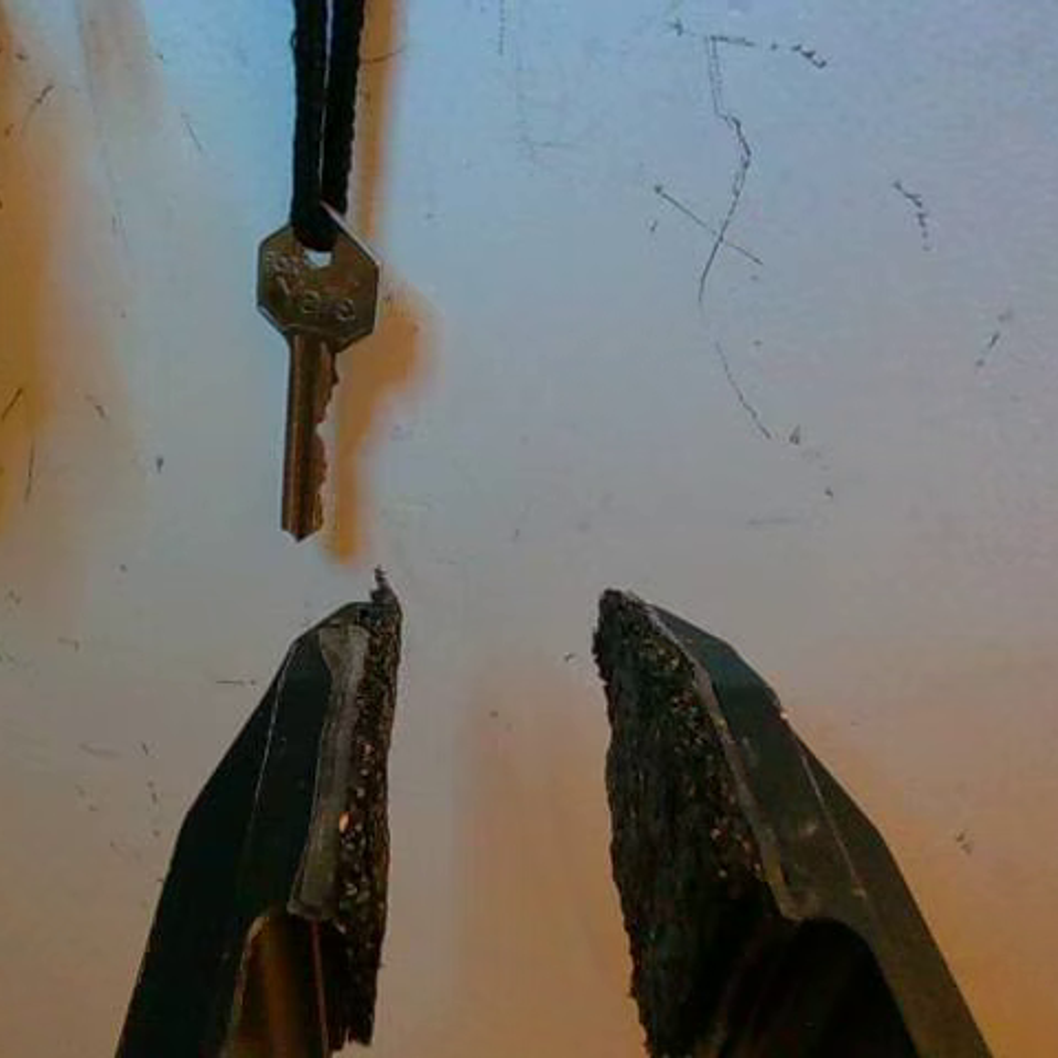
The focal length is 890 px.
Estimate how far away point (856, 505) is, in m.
0.14
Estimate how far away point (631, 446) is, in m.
0.15
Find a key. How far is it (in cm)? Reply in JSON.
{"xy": [314, 296], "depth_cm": 14.2}
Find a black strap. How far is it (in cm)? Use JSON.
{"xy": [325, 137], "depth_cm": 13.2}
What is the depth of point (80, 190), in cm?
14.5
